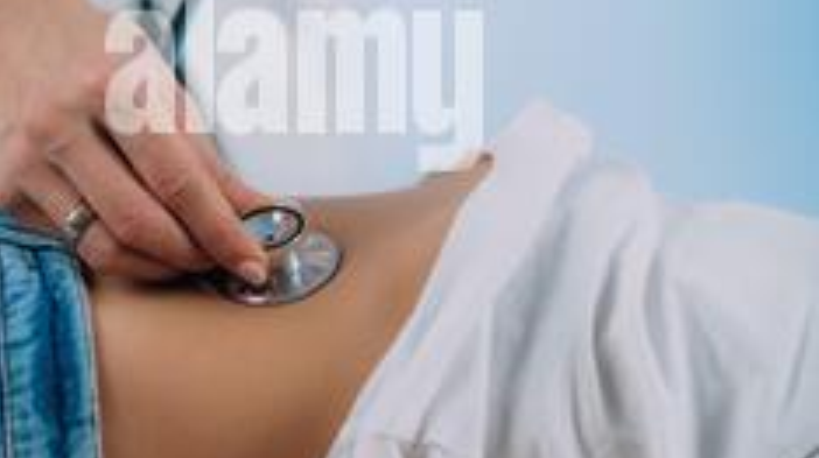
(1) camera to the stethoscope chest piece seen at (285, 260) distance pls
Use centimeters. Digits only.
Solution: 113.6
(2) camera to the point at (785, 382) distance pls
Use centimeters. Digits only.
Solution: 112.1
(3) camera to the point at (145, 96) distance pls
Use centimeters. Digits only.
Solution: 111.3
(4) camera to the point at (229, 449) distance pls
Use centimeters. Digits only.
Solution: 111.0
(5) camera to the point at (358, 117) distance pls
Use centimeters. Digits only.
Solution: 137.9
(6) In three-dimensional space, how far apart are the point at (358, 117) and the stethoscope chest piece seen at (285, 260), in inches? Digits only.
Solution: 9.8
